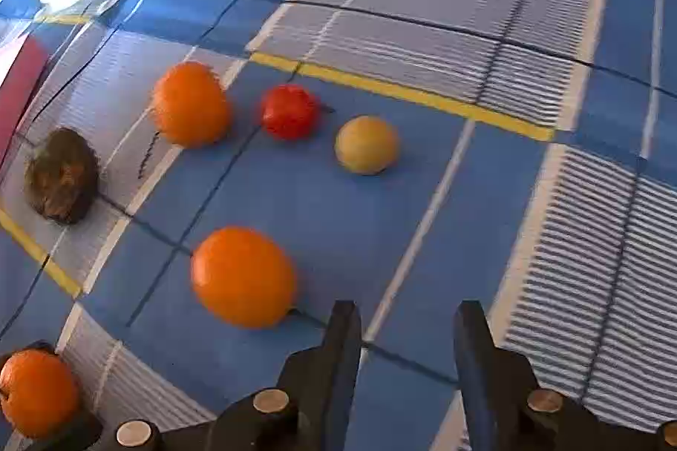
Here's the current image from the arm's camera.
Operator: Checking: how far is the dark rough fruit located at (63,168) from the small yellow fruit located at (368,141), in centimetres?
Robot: It comes to 15.7 centimetres.
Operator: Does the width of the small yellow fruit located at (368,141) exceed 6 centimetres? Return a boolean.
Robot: False
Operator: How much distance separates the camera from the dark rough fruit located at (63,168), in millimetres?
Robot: Estimated at 182 millimetres.
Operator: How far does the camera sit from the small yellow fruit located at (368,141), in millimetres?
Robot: Looks like 180 millimetres.
